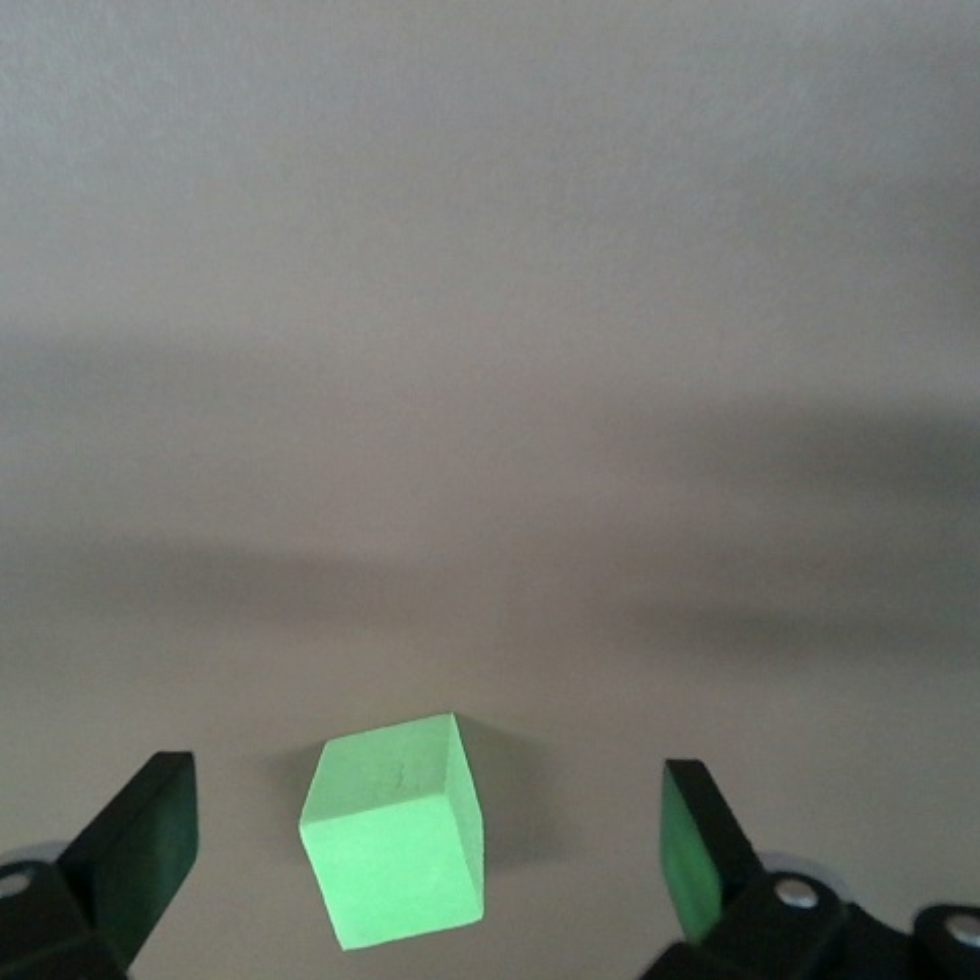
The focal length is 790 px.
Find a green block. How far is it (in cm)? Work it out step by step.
Location: (397, 829)
Opposite edges: (370, 729), (415, 935)
Size in pixels = sqrt((415 - 370)^2 + (935 - 729)^2) = 211 px
True size: about 8.3 cm
Distance = focal length * true size / size in pixels = 790 * 8.3 / 211 = 31.1 cm
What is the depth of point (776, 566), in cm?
32.7
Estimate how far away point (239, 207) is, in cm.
28.7
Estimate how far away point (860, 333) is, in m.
0.30
